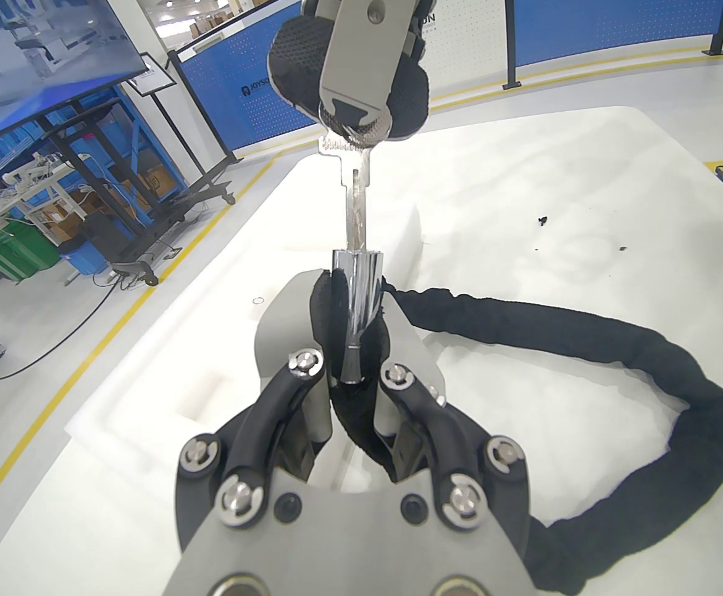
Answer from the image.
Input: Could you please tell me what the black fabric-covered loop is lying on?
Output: It is lying on the white surface of the table.
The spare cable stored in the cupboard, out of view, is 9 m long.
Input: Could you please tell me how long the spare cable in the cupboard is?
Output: The spare cable in the cupboard is 9 m long.
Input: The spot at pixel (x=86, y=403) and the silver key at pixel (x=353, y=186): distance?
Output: About 27.2 cm.
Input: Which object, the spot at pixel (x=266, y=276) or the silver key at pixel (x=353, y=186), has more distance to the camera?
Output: The spot at pixel (x=266, y=276).
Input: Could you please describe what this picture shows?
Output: Two robotic grippers work above a white table, one holding a silver key at a shiny metal cylinder attached to a black fabric-covered loop, with blue barriers and equipment in the background.
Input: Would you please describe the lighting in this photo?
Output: The scene is brightly lit, with the white tabletop looking very pale.
